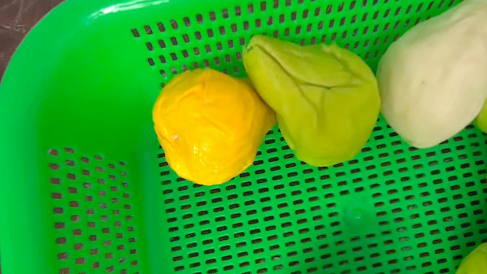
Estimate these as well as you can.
Operator: the orange fruit seen at (213, 117), width
(in cm) No need to be exact. Digits only.
Robot: 7
Operator: In terms of distance to the camera, which is greater: the orange fruit seen at (213, 117) or the basket seen at (146, 261)?
Robot: basket
